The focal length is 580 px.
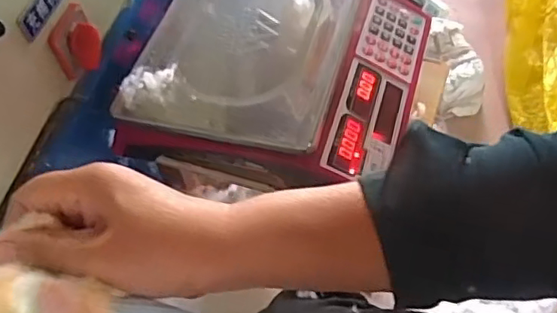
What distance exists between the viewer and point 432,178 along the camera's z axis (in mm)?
306

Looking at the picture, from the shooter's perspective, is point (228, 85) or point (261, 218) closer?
point (261, 218)

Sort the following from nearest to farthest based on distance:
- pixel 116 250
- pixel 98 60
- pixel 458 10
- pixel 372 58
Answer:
pixel 116 250 < pixel 98 60 < pixel 372 58 < pixel 458 10

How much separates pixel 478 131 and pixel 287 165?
31.32 inches

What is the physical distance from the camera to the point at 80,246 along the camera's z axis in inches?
11.03

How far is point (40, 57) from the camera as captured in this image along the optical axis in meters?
0.611

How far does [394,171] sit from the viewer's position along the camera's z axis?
0.309m

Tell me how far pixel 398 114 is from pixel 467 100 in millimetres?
651

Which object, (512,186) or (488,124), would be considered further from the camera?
(488,124)

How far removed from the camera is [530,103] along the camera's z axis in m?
1.203

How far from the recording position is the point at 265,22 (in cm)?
67.6

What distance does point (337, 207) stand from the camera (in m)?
0.310

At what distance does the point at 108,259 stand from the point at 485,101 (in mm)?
1144

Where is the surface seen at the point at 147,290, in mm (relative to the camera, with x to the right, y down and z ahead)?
(-63, 65, 286)

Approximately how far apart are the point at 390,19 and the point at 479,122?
24.80 inches

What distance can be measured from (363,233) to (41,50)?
44.5cm

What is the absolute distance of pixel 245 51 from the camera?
66.2 cm

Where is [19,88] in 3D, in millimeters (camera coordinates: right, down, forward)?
(-260, -69, 598)

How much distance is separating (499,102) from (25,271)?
1.181 metres

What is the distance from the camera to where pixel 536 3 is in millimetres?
1302

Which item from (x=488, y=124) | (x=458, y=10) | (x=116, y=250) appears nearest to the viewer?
(x=116, y=250)

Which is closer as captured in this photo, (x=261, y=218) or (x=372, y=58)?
(x=261, y=218)

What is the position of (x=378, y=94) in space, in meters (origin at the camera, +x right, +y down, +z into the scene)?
(0.118, -0.073, 0.677)
